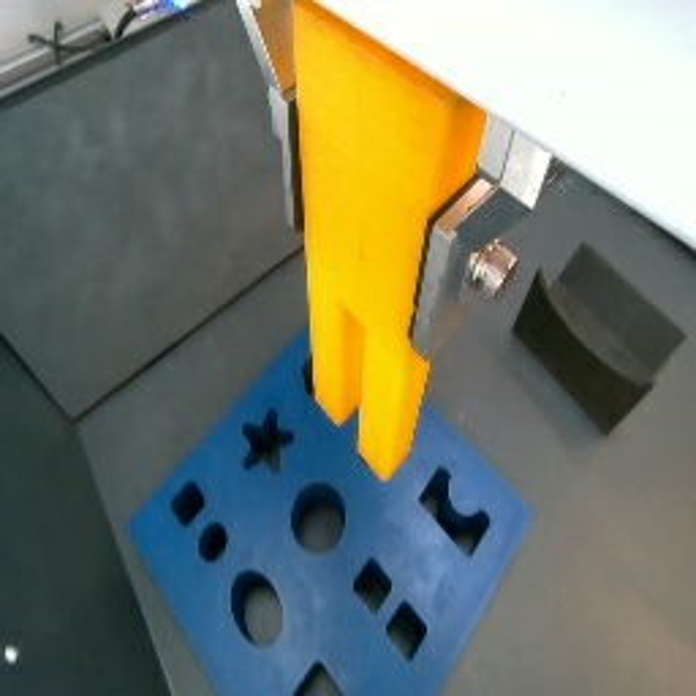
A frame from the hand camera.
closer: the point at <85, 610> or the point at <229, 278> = the point at <85, 610>
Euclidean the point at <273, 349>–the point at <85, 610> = 235 mm
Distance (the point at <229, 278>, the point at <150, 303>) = 84 mm
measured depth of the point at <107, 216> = 412 mm
